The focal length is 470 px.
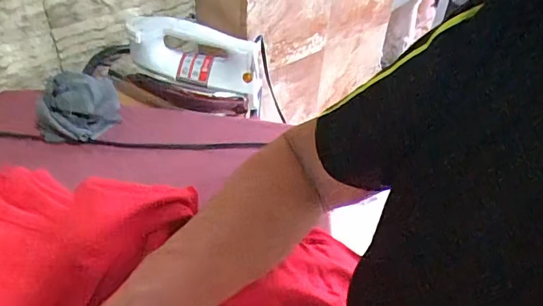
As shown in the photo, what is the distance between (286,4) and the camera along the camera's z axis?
0.841 metres

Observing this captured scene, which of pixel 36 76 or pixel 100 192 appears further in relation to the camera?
pixel 36 76

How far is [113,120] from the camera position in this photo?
61.2 cm

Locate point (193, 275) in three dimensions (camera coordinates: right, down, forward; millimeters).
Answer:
(-48, 76, 294)

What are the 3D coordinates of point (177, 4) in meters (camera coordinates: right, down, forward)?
(-0.172, -0.273, 0.868)

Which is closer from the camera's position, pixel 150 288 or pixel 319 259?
pixel 150 288

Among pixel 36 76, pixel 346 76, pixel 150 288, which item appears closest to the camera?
pixel 150 288

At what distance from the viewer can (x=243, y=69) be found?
0.722 m

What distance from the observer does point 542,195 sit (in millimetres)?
317

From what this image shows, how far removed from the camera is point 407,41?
1705mm

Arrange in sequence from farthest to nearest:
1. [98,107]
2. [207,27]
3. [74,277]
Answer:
1. [207,27]
2. [98,107]
3. [74,277]

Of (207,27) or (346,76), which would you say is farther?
(346,76)

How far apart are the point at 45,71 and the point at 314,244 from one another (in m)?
0.564

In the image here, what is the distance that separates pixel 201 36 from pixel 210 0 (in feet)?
0.929

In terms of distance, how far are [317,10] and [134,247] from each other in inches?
26.52

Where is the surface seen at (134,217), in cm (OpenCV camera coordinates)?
(-10.5, 4.9, 36.1)

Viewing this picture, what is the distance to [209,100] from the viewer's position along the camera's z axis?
72.9 cm

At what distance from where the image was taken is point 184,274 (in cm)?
29.0

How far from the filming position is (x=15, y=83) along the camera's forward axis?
0.748 meters

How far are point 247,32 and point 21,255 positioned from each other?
22.03 inches

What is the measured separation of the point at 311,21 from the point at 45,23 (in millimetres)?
462

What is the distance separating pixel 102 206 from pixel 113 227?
2.3 centimetres

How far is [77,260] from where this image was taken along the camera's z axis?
1.108ft
